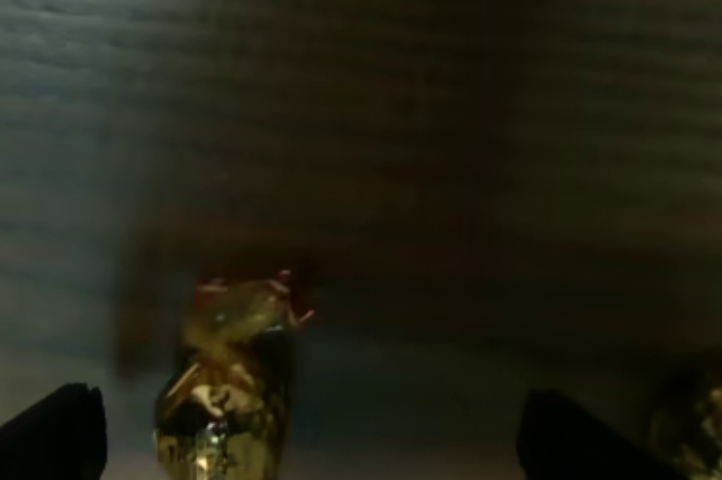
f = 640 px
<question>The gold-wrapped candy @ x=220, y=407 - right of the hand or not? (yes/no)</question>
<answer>No.</answer>
